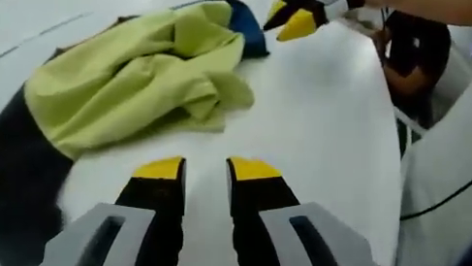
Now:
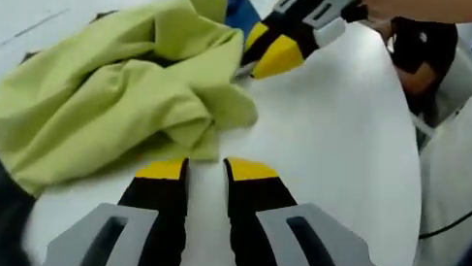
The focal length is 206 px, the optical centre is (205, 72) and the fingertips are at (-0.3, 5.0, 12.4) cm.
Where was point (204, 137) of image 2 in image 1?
[212, 113]
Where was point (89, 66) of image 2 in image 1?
[123, 58]
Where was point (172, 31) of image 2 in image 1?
[188, 33]
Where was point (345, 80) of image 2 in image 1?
[336, 78]
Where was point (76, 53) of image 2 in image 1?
[110, 48]
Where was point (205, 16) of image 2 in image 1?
[214, 23]
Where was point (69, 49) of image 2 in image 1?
[103, 45]
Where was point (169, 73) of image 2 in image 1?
[187, 64]
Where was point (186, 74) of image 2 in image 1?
[200, 65]
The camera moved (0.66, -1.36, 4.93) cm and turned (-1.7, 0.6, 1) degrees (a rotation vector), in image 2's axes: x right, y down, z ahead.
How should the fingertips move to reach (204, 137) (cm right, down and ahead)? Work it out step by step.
Match in image 1: (212, 113)
Lens distortion: too large to triangulate
Estimated depth: about 13.7 cm
Right of the camera: about -0.1 cm
Down from the camera: about 4.5 cm
Offset = (right, down, depth) - fingertips = (-0.1, 4.5, 13.7) - (-0.3, 5.0, 12.4) = (0.2, -0.5, 1.3) cm
Would the fingertips close on that exact spot? maybe
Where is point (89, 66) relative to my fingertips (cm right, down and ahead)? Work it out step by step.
Match in image 1: (123, 58)
Lens distortion: too large to triangulate
Estimated depth: about 13.3 cm
Right of the camera: about -8.4 cm
Down from the camera: about -0.4 cm
Offset = (right, down, depth) - fingertips = (-8.4, -0.4, 13.3) - (-0.3, 5.0, 12.4) = (-8.1, -5.4, 0.9) cm
Would the fingertips close on that exact spot? no
